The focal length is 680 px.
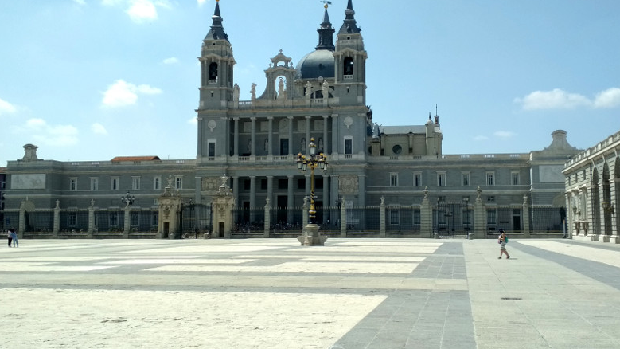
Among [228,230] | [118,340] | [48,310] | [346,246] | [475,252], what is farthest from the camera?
[228,230]

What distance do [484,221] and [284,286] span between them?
45.7m

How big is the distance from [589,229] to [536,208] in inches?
456

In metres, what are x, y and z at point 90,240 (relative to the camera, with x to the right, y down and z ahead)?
(-19.63, 5.86, 61.70)

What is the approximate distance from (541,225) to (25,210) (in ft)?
166

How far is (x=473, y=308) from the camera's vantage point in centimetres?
1179

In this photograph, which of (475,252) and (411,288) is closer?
(411,288)

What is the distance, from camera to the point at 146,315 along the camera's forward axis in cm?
1113

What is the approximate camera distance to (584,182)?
54.3m

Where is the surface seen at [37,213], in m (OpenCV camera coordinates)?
(-27.85, 4.01, 70.74)

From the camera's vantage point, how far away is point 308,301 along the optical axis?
12980 mm

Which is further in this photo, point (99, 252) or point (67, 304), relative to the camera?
point (99, 252)

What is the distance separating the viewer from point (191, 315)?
439 inches

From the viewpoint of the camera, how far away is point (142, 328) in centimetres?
983

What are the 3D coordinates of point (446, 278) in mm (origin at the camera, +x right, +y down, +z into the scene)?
(3604, 2748, 17924)

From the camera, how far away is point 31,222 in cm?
6913

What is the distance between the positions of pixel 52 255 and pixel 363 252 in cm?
1437

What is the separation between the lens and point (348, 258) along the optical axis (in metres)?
27.4

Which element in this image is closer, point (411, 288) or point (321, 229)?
point (411, 288)

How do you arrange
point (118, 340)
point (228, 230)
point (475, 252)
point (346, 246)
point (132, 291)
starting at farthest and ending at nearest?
point (228, 230)
point (346, 246)
point (475, 252)
point (132, 291)
point (118, 340)

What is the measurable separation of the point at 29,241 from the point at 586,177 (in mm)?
47502

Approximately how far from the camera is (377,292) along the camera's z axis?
14.5m

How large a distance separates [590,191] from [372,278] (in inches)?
1549
